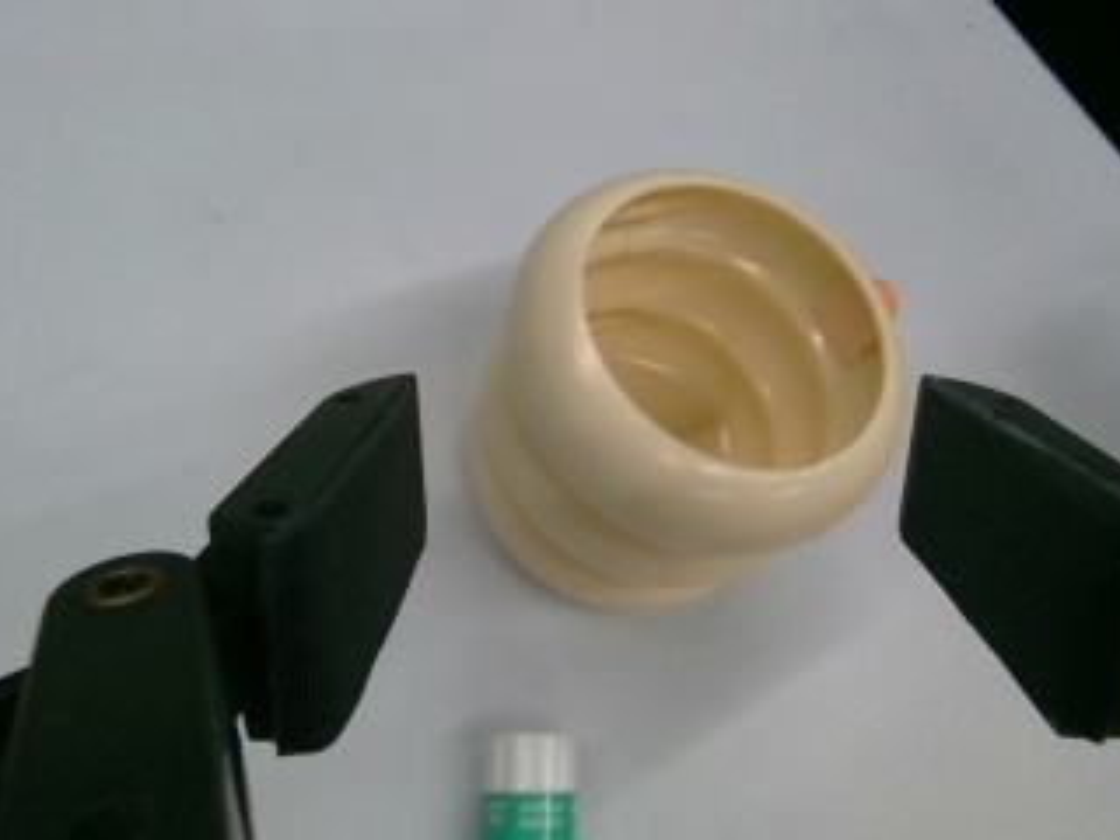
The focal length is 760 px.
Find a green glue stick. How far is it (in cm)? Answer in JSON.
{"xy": [530, 757], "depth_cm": 19.5}
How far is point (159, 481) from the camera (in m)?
0.22
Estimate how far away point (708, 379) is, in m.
0.26
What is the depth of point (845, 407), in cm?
20.0
